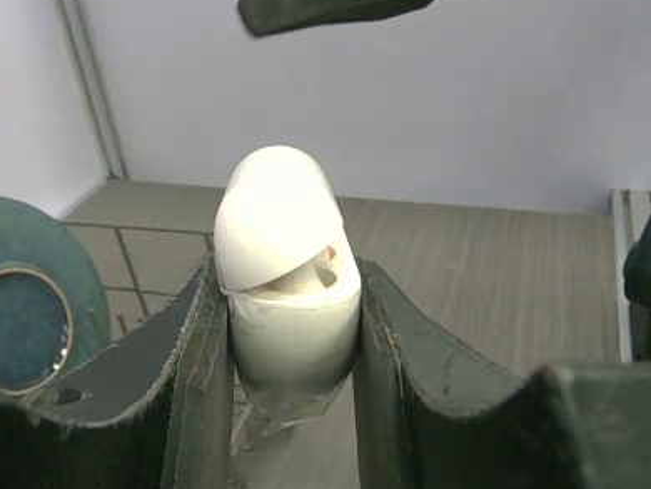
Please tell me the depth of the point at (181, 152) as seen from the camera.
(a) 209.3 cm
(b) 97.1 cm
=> b
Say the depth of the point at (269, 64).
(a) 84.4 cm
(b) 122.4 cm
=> a
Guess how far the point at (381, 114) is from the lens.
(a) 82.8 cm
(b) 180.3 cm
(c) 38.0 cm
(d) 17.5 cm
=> a
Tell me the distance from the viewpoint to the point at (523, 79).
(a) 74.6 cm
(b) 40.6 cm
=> a
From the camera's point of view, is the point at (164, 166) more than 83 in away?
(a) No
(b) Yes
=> a
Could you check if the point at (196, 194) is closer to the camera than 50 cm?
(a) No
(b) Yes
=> a
